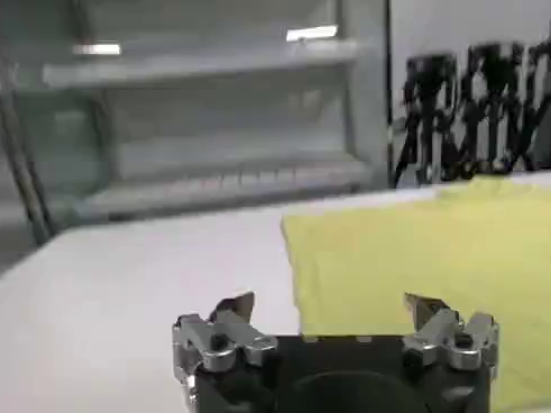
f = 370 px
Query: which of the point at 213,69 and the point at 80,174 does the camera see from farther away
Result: the point at 80,174
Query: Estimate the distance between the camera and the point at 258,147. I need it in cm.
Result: about 147 cm
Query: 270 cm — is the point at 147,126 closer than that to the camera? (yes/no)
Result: yes
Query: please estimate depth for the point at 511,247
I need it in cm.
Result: about 43 cm
